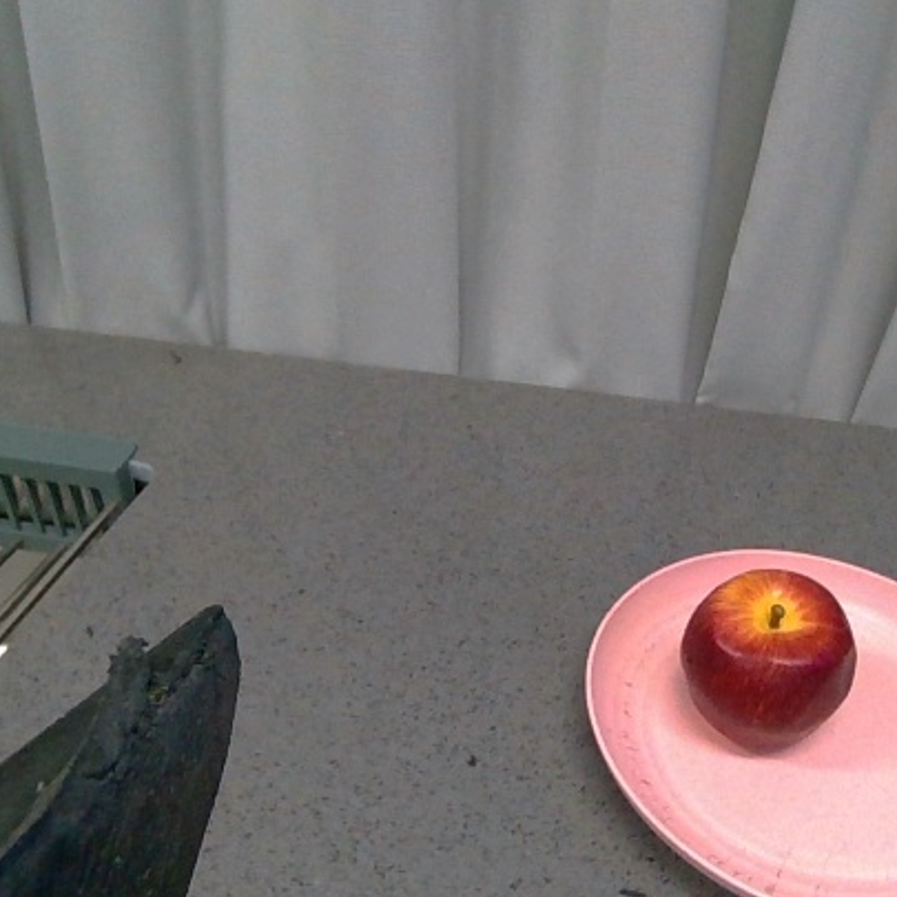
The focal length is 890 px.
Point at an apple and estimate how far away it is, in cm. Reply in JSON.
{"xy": [769, 647], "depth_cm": 39.8}
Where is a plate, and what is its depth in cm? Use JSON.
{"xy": [873, 831], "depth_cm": 39.8}
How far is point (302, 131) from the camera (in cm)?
66.8
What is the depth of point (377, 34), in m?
0.615
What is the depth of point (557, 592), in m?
0.530
